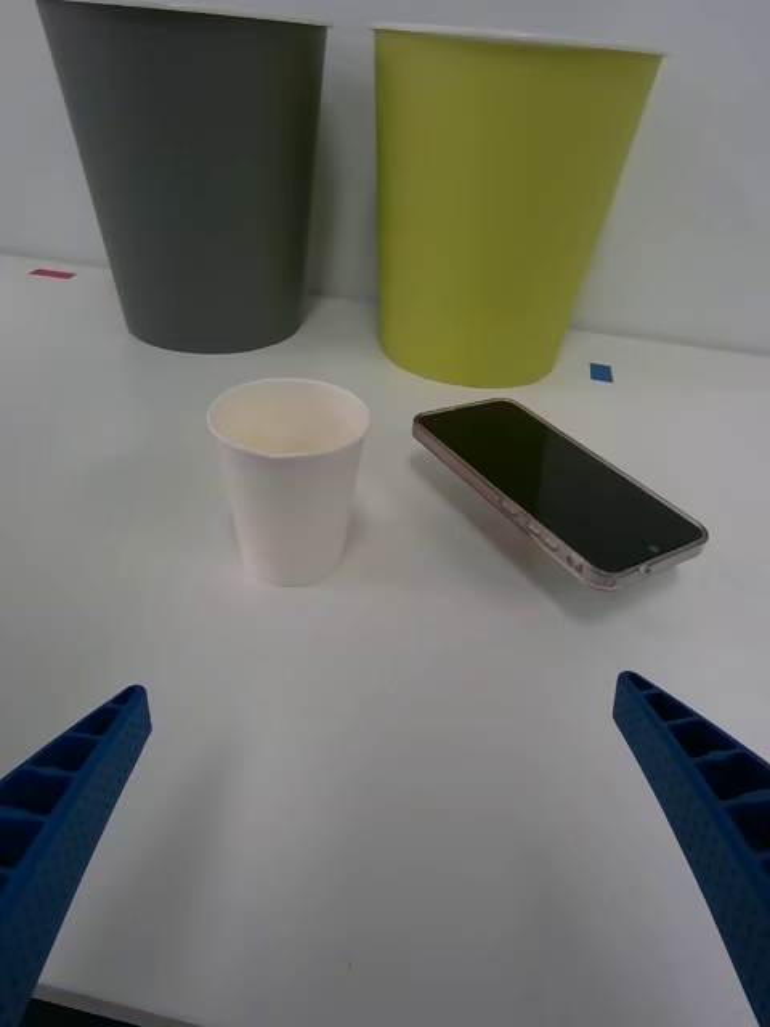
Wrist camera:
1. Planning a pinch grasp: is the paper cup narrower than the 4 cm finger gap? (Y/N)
N
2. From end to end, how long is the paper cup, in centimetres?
10.1 cm
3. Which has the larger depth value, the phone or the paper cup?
the phone
